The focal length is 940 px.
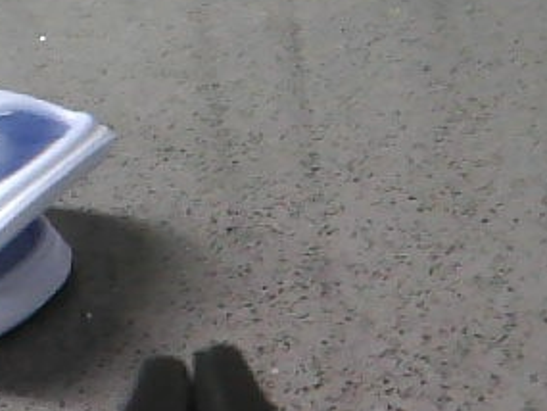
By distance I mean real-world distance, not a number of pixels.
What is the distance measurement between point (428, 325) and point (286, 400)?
54mm

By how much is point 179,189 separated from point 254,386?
31.2 centimetres

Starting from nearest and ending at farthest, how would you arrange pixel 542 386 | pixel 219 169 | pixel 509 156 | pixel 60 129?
pixel 542 386 < pixel 60 129 < pixel 509 156 < pixel 219 169

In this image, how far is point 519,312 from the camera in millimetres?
314

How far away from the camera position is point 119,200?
0.412 meters

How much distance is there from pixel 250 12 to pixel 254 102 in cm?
12.2

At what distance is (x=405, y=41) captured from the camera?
498mm

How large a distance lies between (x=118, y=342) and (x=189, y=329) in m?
0.026

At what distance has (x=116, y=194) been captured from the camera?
41.8 centimetres

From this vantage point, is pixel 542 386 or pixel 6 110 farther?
pixel 6 110

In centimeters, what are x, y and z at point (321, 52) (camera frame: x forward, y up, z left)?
(50.5, 8.2, -2.6)

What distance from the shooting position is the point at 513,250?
340mm

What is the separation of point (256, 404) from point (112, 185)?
0.335m

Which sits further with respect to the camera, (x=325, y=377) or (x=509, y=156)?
(x=509, y=156)

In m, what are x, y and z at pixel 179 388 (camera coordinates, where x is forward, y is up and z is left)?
(0.102, -0.020, 0.010)

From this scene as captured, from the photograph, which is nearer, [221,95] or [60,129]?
[60,129]

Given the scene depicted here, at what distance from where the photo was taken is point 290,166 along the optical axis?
1.355 ft

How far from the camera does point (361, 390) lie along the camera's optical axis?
29.5 cm

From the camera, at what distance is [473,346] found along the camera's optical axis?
304mm

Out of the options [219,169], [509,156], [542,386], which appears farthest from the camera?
[219,169]

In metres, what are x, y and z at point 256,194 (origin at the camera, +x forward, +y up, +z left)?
(0.398, 0.004, 0.007)

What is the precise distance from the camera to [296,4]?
568 millimetres

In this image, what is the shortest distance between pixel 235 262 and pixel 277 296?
0.029 m
